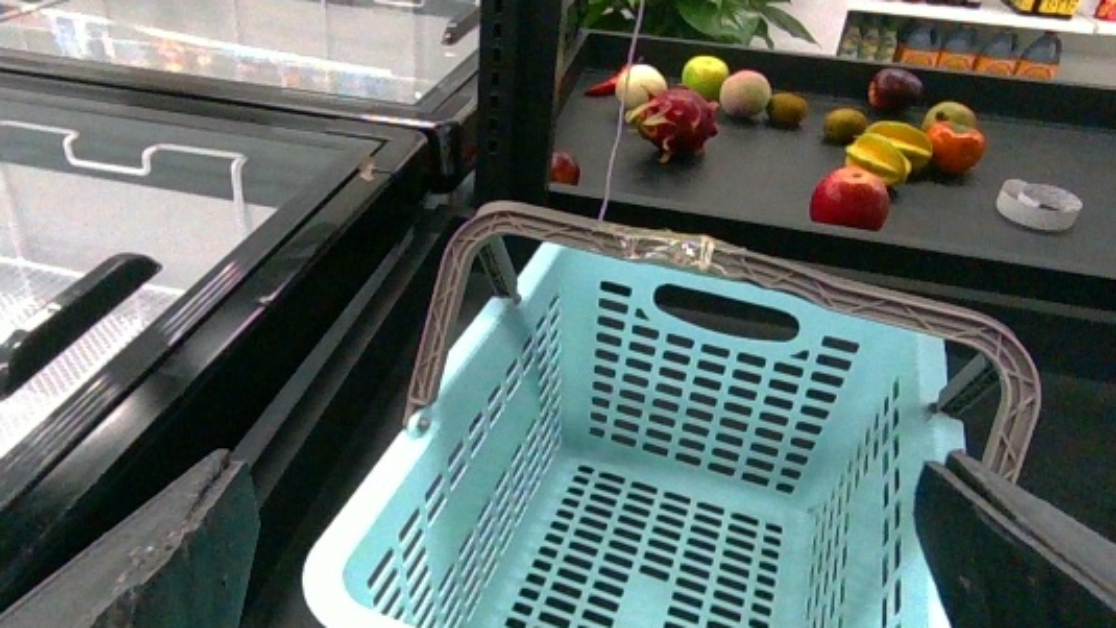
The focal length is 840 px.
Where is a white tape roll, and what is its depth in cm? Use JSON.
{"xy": [1037, 207], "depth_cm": 117.3}
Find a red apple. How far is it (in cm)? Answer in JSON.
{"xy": [854, 197], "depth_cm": 107.8}
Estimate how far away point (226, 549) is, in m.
0.092
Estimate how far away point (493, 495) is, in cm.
57.3
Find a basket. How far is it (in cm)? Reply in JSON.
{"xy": [626, 576], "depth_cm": 62.4}
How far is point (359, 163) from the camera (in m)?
0.852
